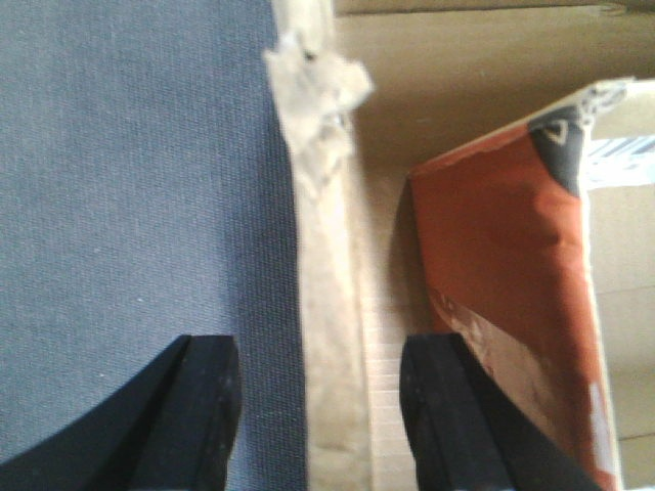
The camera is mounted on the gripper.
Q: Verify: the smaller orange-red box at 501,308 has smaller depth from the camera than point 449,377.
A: no
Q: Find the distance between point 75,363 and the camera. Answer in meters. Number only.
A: 0.245
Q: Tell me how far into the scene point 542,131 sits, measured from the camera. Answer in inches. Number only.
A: 4.0
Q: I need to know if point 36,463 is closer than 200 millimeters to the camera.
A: yes
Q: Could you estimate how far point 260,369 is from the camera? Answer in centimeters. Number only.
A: 24.5
